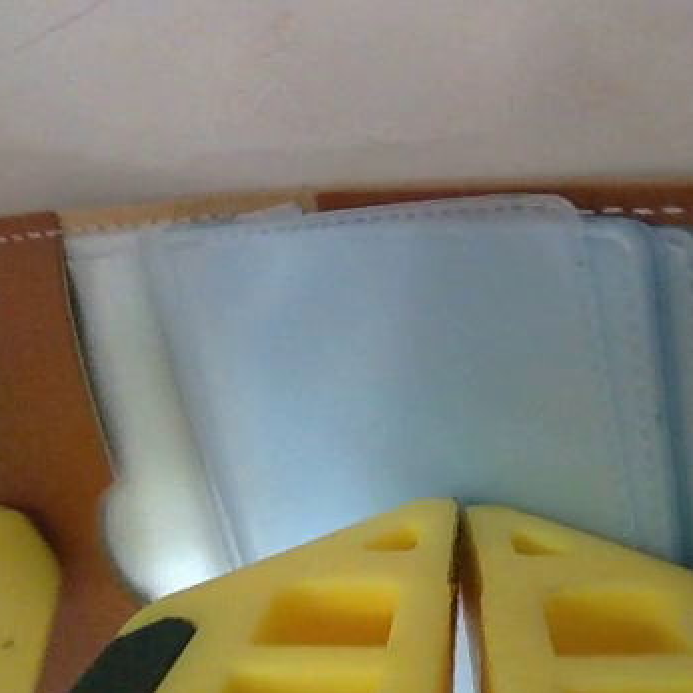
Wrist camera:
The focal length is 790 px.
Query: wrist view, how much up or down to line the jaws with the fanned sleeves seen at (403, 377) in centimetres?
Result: up 2.0 cm
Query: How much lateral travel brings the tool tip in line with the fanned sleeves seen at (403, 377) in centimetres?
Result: left 0.8 cm
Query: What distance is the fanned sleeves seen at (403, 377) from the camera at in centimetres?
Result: 8.8 cm
